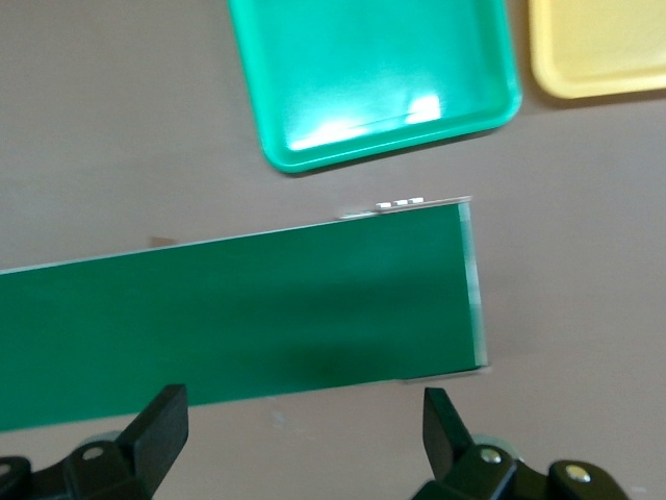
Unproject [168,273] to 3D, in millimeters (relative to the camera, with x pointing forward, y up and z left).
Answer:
(354, -19, 148)

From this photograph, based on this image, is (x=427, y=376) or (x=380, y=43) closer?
(x=427, y=376)

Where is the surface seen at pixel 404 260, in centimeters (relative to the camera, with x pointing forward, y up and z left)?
(35.2, -0.8, -6.0)

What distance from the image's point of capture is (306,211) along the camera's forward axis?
1.374 feet

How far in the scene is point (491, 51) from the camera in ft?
1.275

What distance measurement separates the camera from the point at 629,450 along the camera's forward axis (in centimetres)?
43.9

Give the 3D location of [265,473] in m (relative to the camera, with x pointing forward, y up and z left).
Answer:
(0.450, -0.250, 0.079)

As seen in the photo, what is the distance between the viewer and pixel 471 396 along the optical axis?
17.16 inches

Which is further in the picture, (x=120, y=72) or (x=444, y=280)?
(x=120, y=72)

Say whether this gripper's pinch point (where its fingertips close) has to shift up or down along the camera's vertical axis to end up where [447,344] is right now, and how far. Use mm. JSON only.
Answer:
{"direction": "down", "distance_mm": 23}

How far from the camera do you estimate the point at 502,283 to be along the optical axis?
422 millimetres

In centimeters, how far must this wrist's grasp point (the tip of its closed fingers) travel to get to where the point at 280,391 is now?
21.4

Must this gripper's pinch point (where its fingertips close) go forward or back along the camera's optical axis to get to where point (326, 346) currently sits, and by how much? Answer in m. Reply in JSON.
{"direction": "forward", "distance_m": 0.196}

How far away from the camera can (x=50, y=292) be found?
1.172ft

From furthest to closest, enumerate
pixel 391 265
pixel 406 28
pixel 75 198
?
pixel 75 198 > pixel 406 28 > pixel 391 265

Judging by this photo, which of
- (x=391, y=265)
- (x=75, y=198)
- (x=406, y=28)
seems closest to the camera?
(x=391, y=265)

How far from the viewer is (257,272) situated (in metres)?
0.354

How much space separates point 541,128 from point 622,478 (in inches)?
15.48

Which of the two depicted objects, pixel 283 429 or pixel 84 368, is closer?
pixel 84 368

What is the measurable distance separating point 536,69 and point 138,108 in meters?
0.394

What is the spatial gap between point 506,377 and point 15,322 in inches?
19.10

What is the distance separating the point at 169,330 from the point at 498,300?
329 mm

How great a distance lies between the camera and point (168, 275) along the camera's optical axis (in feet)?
1.163

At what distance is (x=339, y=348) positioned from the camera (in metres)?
0.359

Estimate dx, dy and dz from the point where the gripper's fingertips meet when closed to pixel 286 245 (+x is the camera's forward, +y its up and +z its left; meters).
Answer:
(0.187, 0.065, 0.032)

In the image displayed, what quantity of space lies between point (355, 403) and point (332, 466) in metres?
0.078

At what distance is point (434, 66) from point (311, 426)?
40.1 cm
